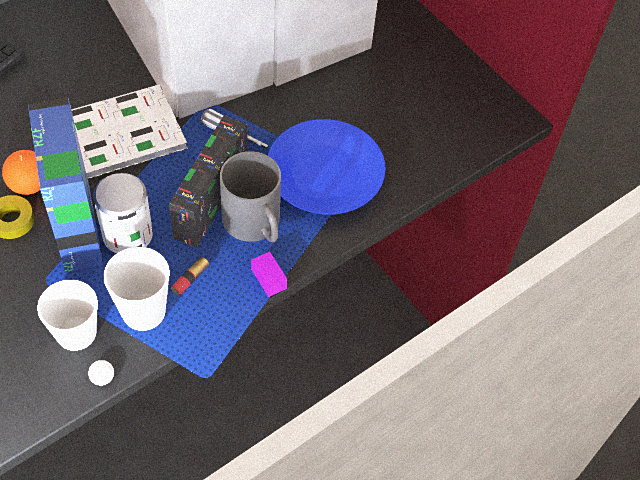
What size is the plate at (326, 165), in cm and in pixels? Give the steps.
Actual span ~ 16.4 cm
Endpoints: (281, 180), (379, 149)
Span in the image = sqrt((379 - 281)**2 + (180 - 149)**2) = 103 px
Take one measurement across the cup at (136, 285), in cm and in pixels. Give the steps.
Actual span ~ 11.8 cm
Endpoints: (136, 247), (136, 329)
Span in the image = 329 - 247 = 82 px
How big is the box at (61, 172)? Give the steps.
Actual span ~ 24.9 cm
Endpoints: (47, 101), (81, 268)
Span in the image = sqrt((81 - 47)**2 + (268 - 101)**2) = 170 px
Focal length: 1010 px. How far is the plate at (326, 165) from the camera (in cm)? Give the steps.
Depth = focal length * actual span / span in the image = 1010 * 16.4 / 103 = 160.8 cm
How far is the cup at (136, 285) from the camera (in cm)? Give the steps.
Depth = focal length * actual span / span in the image = 1010 * 11.8 / 82 = 145.3 cm
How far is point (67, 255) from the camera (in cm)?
143.9
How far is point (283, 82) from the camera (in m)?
1.689
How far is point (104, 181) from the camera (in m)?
1.431
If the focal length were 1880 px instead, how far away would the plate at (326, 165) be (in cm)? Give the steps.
Depth = focal length * actual span / span in the image = 1880 * 16.4 / 103 = 299.3 cm
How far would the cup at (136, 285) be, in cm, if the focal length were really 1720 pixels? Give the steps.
Depth = focal length * actual span / span in the image = 1720 * 11.8 / 82 = 247.5 cm
